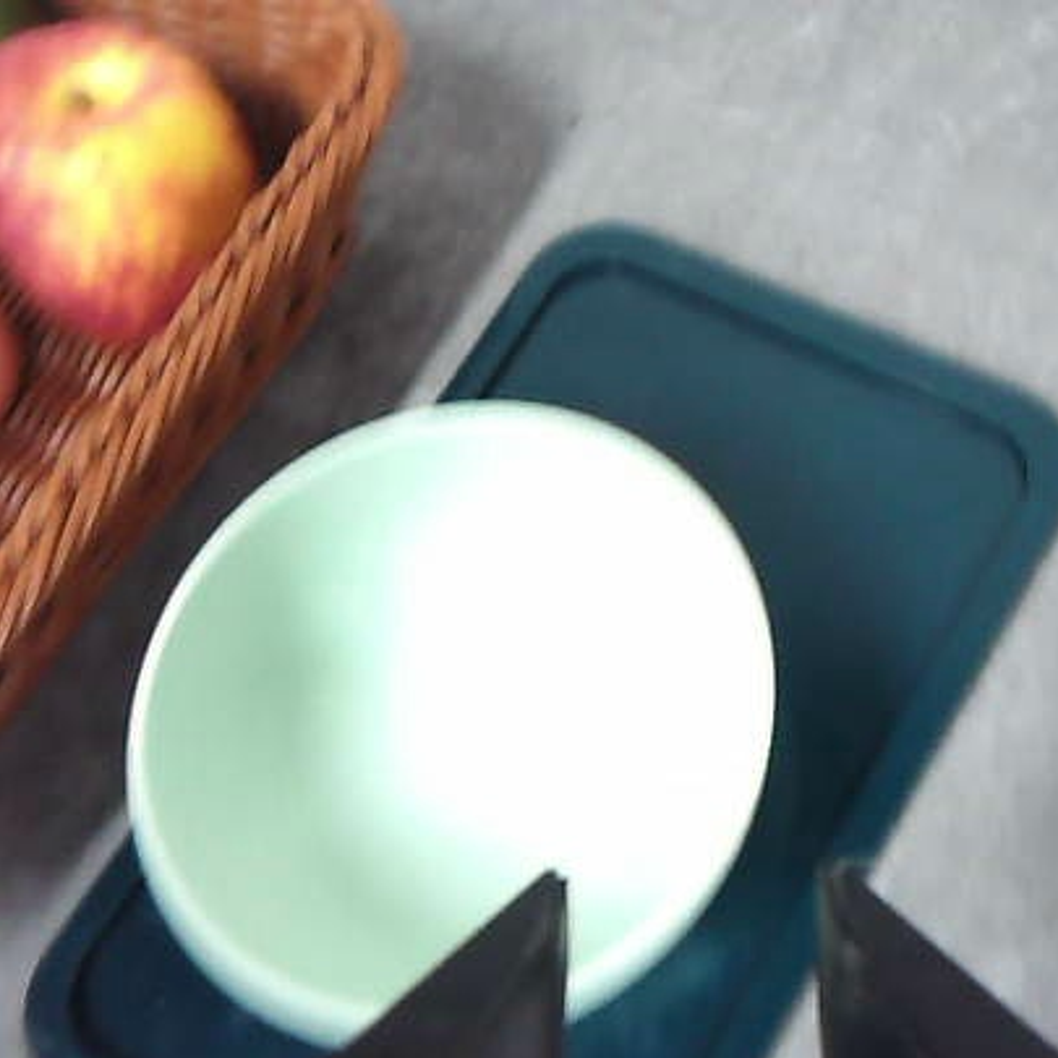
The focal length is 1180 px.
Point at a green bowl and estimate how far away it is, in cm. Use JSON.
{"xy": [461, 664], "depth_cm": 29.0}
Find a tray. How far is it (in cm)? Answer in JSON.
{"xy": [889, 481], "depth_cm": 30.5}
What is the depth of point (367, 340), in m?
0.343
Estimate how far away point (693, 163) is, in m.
0.349
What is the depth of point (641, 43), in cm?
36.5
